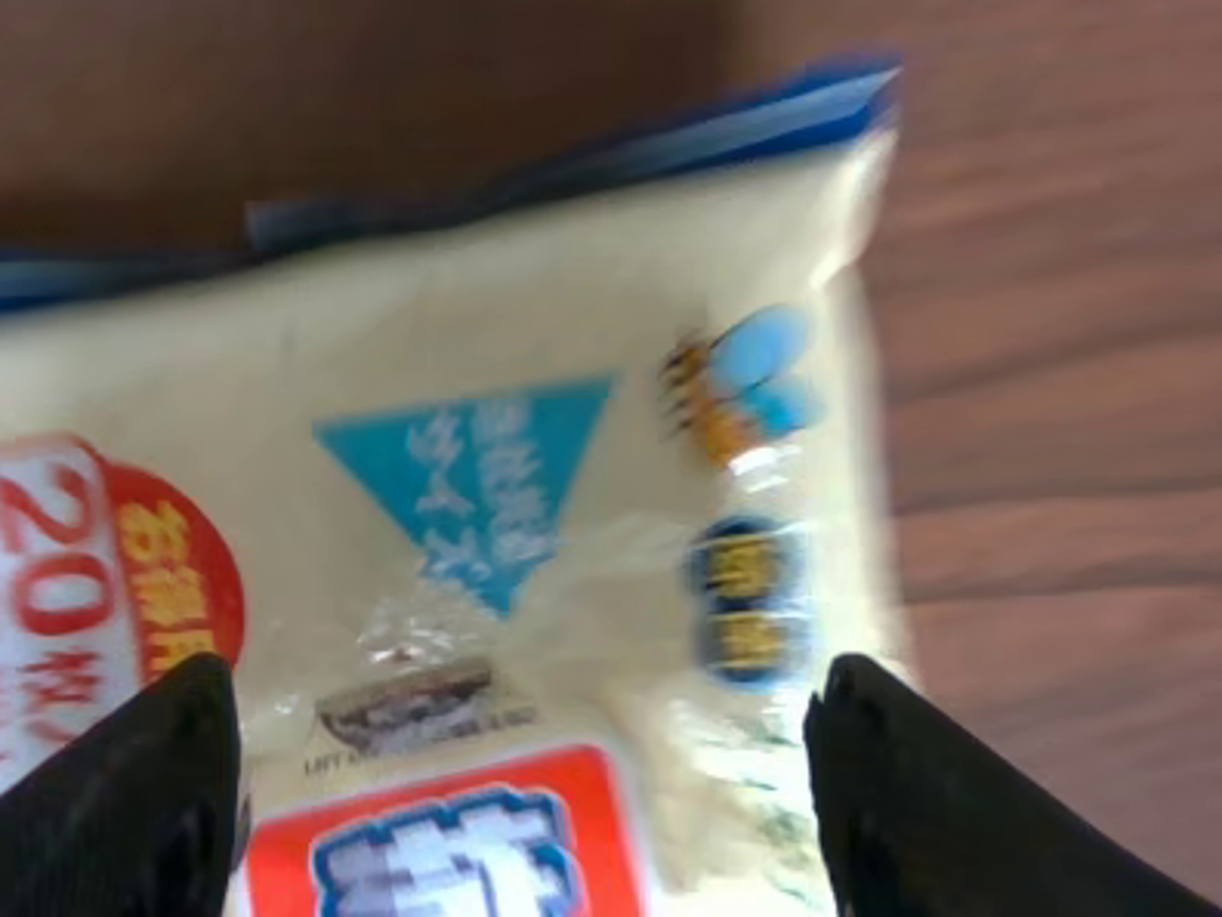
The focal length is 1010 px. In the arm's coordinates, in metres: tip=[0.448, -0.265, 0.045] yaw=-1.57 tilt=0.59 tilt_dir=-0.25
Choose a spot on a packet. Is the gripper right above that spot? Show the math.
Packet: at (436, 455)
Going straight down, the gripper lands at: (488, 691)
Gap right in the image ≈ -0.006 m
Gap up in the image ≈ 0.025 m
Image right, in the arm's axes = (cos(yaw), sin(yaw)) = (cos(-1.57), sin(-1.57)) = (0.001, -1.000)
Image up, in the arm's axes = (-sin(yaw), cos(yaw)) = (1.000, 0.001)
Move = gap right × image right + gap up × image up = -0.006 × (0.001, -1.000) + 0.025 × (1.000, 0.001) = (0.025, 0.006) m
New position = tip + move = (0.448, -0.265) + (0.025, 0.006) = (0.473, -0.259) m
Distance to move = √(0.025² + 0.006²) = 0.026 m
Lined up (within 0.02 m)? 0.026 ≥ 0.02, so no
